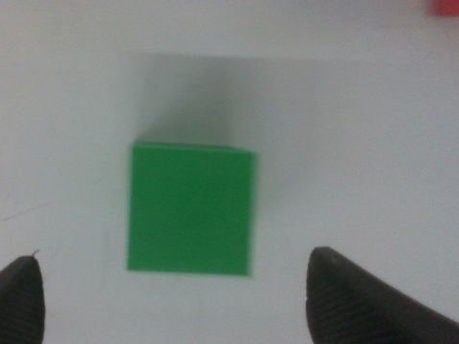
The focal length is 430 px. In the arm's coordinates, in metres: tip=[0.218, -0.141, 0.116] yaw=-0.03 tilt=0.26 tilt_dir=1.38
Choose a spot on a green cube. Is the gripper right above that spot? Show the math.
Green cube: pixel (190, 207)
Spot straight below the gripper: (170, 235)
Gap right in the picture ≈ 0.008 m
Gap up in the picture ≈ 0.009 m
Picture right, in the arm's axes = (cos(yaw), sin(yaw)) = (cos(-0.03), sin(-0.03)) = (1.000, -0.030)
Picture up, in the arm's axes = (-sin(yaw), cos(yaw)) = (0.030, 1.000)
Move = gap right · picture right + gap up · picture up = 0.008 · (1.000, -0.030) + 0.009 · (0.030, 1.000) = (0.008, 0.009) m
New position = tip + move = (0.218, -0.141) + (0.008, 0.009) = (0.226, -0.132) m
Length of the move = √(0.008² + 0.009²) = 0.012 m
Lined up (within 0.02 m)? 0.012 < 0.02, so yes
